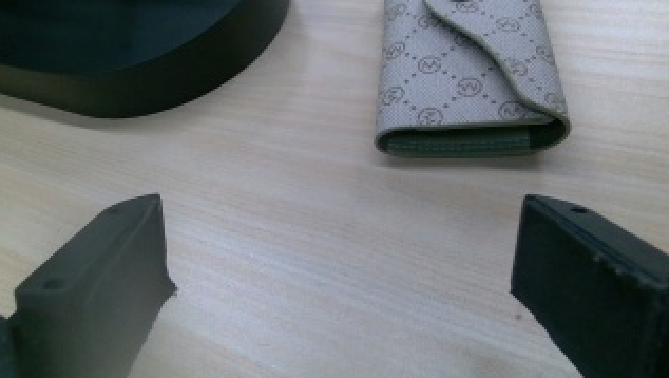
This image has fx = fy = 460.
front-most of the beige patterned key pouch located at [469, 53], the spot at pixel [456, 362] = the spot at pixel [456, 362]
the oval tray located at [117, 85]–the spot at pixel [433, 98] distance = 5 inches
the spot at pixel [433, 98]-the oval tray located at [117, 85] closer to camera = the spot at pixel [433, 98]
